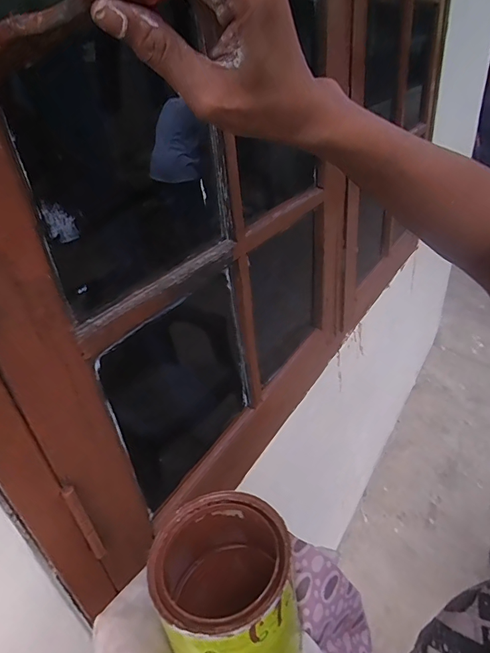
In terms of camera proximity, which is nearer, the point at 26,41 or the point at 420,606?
the point at 26,41

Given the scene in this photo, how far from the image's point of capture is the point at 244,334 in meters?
0.592

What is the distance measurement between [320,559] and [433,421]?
1.799m

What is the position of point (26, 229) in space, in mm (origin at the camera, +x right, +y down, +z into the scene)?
(-154, -69, 285)

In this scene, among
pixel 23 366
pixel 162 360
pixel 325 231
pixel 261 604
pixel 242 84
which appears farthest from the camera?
pixel 162 360

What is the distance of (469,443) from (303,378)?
142.1 cm

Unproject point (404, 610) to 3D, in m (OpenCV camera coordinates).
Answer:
(0.496, 0.881, 1.260)

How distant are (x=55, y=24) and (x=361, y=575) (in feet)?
5.198

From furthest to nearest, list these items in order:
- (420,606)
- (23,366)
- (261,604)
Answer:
(420,606) → (23,366) → (261,604)

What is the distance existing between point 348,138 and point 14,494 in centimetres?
37.0

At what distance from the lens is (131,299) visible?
0.389m

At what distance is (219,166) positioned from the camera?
448 mm

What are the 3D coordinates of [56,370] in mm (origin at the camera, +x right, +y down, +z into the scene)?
(-152, 35, 329)

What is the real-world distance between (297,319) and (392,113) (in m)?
0.639

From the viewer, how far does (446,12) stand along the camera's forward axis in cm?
109.7

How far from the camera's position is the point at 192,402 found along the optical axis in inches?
77.59

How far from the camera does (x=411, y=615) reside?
1.246 metres

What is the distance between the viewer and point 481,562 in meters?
1.422

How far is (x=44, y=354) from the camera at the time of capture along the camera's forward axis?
31.9 cm

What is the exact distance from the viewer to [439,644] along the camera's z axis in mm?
265

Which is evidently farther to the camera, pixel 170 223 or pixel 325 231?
pixel 325 231

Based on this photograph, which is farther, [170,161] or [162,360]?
[162,360]

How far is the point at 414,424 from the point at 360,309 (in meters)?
1.214
